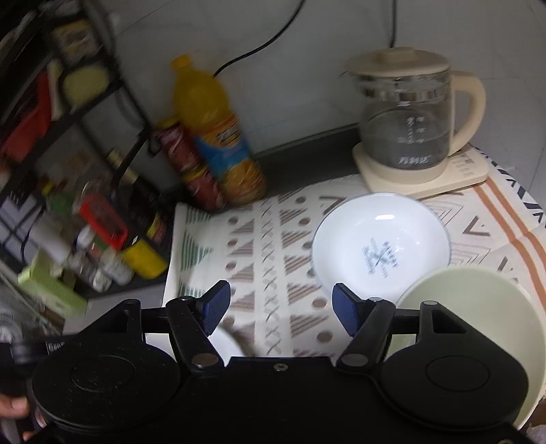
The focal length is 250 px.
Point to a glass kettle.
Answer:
[410,120]

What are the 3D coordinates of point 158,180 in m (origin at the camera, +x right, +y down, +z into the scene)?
(-0.238, -0.087, 0.450)

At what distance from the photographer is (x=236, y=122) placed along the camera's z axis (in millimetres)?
362

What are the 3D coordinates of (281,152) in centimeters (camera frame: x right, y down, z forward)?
(0.1, -13.6, 46.5)

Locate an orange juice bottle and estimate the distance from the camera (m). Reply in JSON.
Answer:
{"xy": [215, 130], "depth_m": 0.344}

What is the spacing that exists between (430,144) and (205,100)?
1.013 ft

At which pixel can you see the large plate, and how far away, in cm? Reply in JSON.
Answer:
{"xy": [225, 342], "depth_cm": 26.3}

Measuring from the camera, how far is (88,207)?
0.916ft

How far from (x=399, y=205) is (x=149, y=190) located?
40.2 centimetres

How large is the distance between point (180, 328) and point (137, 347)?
0.02m

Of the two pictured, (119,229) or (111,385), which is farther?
(119,229)

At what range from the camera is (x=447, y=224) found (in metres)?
0.29

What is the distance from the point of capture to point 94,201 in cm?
28.5

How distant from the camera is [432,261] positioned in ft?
0.87

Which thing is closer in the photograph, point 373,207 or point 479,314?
point 479,314

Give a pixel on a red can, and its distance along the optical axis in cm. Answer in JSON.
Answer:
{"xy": [191, 167], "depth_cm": 41.1}

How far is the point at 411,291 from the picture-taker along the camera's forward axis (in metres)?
0.16

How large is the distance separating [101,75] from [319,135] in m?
0.40

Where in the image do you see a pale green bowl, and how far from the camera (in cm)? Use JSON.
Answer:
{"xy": [478, 307], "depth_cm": 16.2}

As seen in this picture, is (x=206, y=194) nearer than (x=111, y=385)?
No

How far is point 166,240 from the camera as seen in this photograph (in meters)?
0.37

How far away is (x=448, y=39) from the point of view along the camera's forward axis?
309mm
